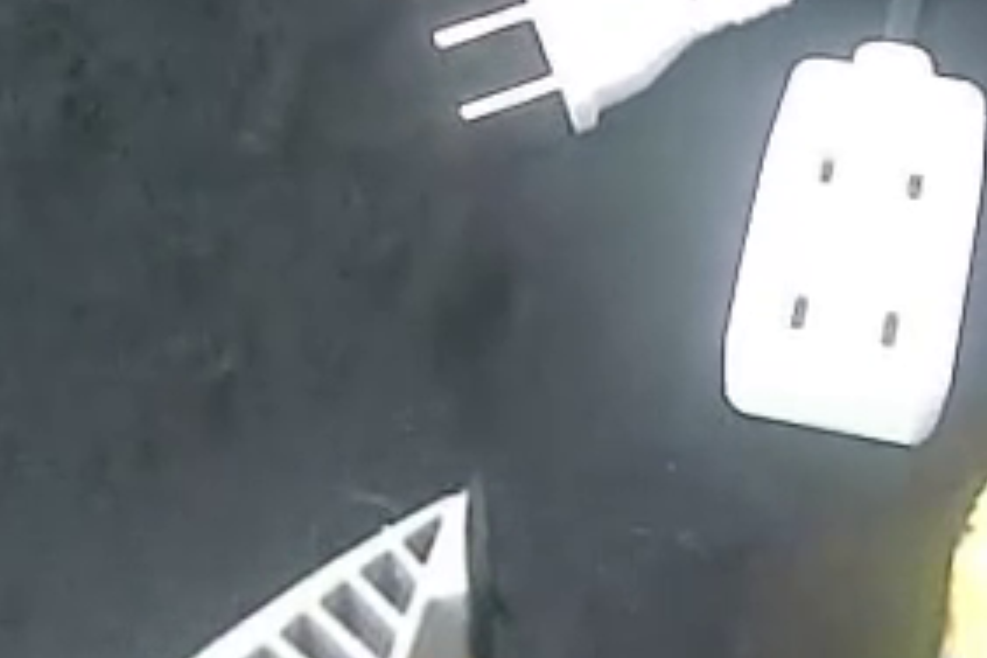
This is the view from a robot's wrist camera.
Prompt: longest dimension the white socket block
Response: 5.6 cm

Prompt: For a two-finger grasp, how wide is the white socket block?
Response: 3.0 cm

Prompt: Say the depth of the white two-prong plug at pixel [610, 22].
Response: 23.0 cm

